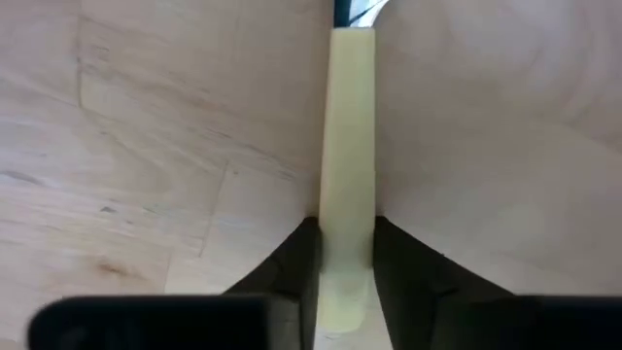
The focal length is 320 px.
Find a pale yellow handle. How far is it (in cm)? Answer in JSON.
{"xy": [348, 171], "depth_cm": 8.4}
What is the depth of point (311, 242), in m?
0.083
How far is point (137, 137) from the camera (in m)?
0.080
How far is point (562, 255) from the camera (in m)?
0.101
